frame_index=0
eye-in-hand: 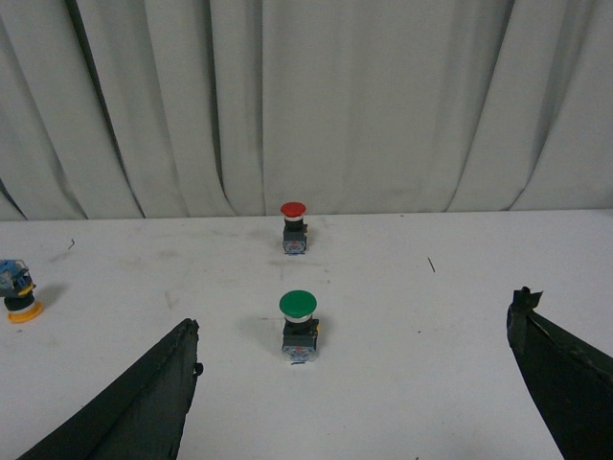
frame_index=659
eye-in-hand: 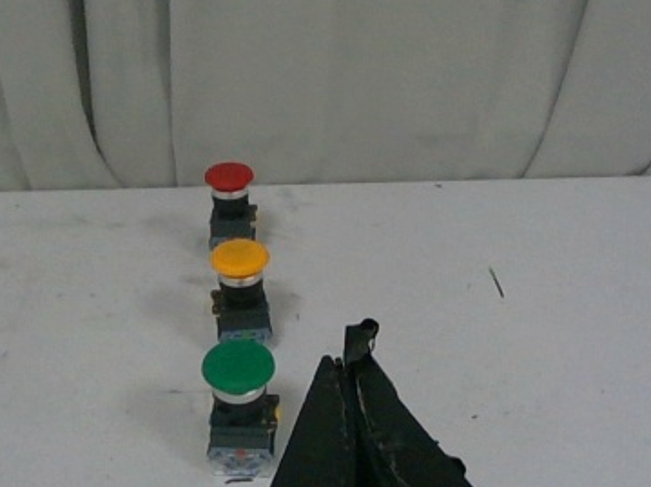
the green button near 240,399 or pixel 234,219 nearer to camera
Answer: the green button near 240,399
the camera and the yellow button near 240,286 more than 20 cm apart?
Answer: yep
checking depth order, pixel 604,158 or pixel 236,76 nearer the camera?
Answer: pixel 236,76
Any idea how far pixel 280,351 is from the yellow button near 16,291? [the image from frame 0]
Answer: 32.6 cm
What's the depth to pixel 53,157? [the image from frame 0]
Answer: 62.9 cm
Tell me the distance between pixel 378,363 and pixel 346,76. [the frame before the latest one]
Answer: 39.4 cm
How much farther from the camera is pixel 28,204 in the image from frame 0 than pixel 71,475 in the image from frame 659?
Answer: 28.0 cm
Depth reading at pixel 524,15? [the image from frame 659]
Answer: 59.4 cm
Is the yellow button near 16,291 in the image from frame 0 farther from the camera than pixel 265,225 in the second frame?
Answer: nope
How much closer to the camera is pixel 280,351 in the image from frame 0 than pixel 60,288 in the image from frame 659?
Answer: 11.8 cm
